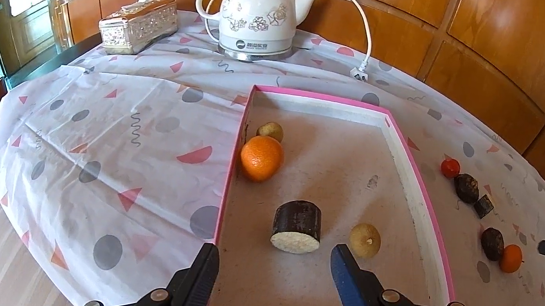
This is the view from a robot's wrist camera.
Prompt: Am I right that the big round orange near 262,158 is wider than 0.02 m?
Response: yes

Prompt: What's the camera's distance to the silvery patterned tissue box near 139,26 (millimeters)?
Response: approximately 370 mm

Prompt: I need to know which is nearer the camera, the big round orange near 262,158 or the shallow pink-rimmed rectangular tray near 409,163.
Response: the big round orange

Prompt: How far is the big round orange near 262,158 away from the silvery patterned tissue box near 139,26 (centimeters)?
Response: approximately 45.4 cm

